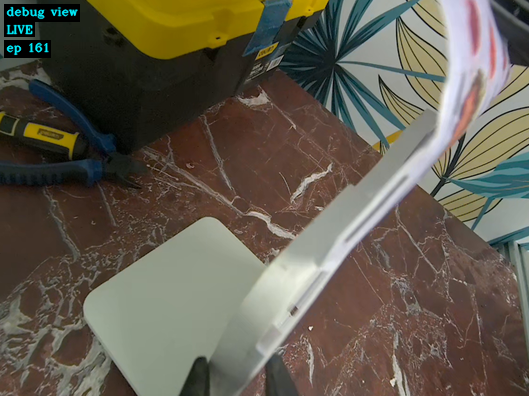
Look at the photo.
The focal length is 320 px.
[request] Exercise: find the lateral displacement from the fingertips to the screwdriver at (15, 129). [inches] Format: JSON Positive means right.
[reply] {"right_in": -7.7}
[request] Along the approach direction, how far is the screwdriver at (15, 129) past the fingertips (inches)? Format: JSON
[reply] {"value_in": 8.3}
